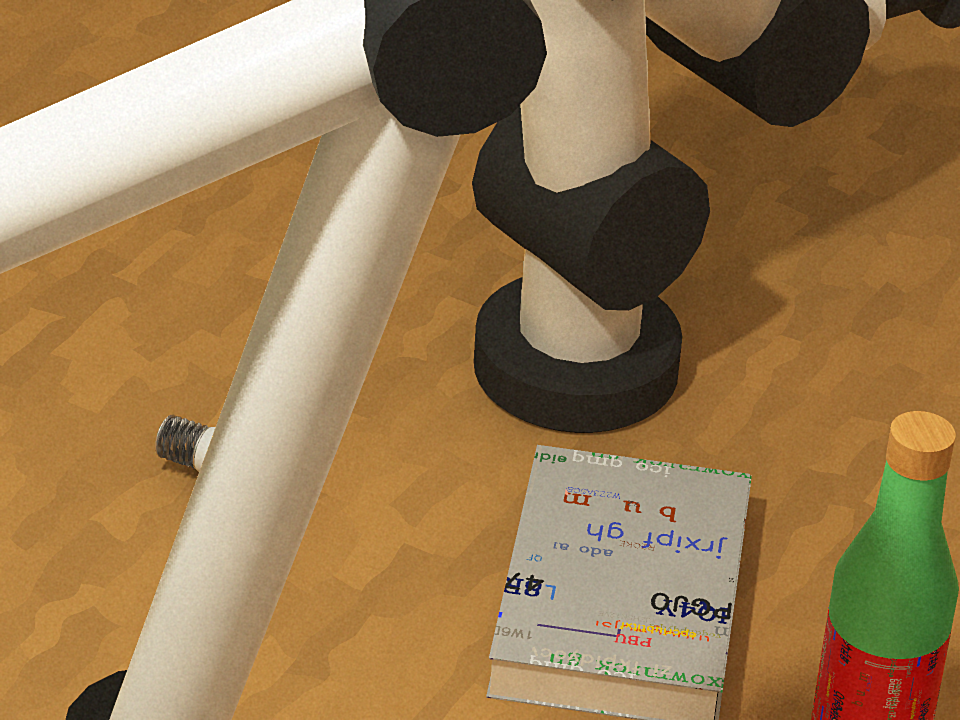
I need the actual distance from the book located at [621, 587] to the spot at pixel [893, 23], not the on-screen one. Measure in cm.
67 cm
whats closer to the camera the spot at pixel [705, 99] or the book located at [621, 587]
the book located at [621, 587]
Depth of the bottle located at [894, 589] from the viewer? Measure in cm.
144 cm
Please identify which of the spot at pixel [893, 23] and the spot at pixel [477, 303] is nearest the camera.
the spot at pixel [477, 303]
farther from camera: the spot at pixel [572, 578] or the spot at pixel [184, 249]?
the spot at pixel [184, 249]
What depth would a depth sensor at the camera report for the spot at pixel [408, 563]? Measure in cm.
167 cm
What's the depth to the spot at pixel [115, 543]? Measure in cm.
167 cm
